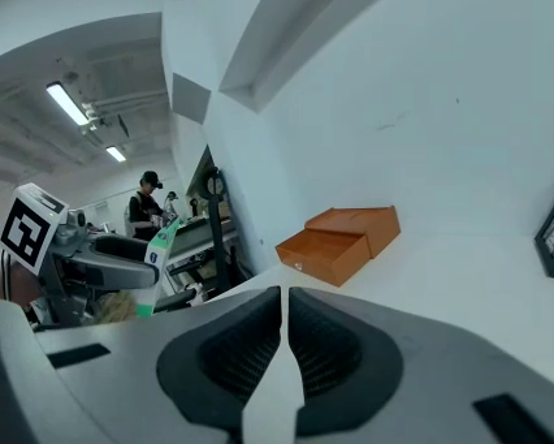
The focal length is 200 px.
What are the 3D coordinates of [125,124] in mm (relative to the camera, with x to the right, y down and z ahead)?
(-3332, -1991, 3333)

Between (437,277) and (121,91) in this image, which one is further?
(121,91)

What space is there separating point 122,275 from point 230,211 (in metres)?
1.158

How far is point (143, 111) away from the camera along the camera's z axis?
321.1 cm

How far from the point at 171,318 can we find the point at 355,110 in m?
0.625

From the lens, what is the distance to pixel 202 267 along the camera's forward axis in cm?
165.9

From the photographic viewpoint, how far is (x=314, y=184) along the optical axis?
80.2 centimetres

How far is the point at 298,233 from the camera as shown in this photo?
2.147 feet

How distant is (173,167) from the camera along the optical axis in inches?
188.64

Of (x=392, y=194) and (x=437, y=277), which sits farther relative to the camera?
(x=392, y=194)

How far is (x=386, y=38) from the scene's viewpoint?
319 mm

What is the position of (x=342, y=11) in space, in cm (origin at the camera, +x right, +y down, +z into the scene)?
(19.1, -59.7, 35.6)

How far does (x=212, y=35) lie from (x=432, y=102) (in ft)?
3.334

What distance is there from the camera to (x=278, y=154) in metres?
0.939

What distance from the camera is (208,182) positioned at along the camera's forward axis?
1.135 meters

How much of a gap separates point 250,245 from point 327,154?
2.390ft

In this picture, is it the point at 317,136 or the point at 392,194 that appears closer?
the point at 392,194

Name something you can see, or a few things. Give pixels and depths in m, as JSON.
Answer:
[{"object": "open box", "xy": [340, 238], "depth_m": 0.589}]
